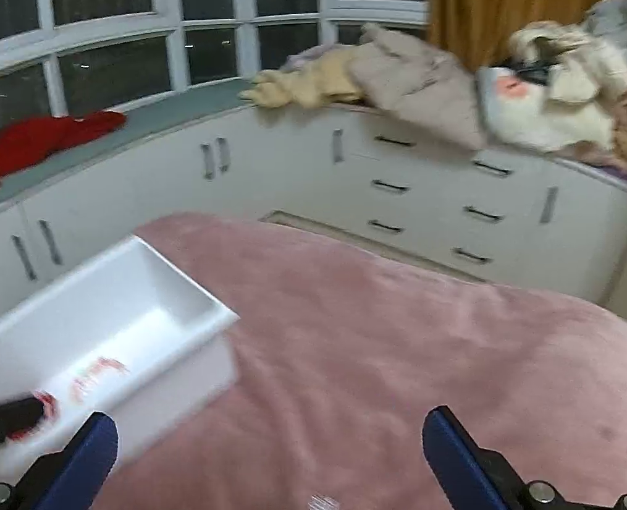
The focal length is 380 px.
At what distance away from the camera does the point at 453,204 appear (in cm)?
129.4

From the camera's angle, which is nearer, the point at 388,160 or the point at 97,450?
the point at 97,450

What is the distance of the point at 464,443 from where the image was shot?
3.23 inches

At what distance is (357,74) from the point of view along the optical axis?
120.7 centimetres

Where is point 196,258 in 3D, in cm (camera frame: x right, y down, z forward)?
(-15.8, 0.3, 49.7)

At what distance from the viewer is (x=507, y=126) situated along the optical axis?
1.022 m

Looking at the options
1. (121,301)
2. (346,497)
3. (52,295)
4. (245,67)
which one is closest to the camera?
(346,497)

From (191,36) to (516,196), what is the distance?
1.747 meters

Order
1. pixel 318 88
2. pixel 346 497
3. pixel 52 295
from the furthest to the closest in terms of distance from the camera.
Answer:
pixel 318 88 > pixel 52 295 > pixel 346 497

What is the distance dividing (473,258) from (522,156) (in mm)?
444

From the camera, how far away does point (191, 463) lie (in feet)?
0.923

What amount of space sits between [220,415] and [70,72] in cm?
162.3

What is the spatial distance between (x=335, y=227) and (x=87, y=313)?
4.383ft

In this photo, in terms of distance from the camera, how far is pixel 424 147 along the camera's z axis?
4.106 ft

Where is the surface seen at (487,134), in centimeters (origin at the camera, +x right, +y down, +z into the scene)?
(56.2, -39.6, 108.8)

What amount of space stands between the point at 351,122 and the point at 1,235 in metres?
1.190

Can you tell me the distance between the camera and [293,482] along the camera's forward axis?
274mm

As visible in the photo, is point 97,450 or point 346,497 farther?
point 346,497

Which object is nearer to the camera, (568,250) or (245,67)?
(568,250)

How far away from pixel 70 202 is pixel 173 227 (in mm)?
528

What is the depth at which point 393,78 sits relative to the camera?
1156 millimetres

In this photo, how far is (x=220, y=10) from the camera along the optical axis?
6.010ft

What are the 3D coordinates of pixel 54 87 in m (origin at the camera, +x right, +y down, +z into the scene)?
(-1.040, -0.747, 1.202)
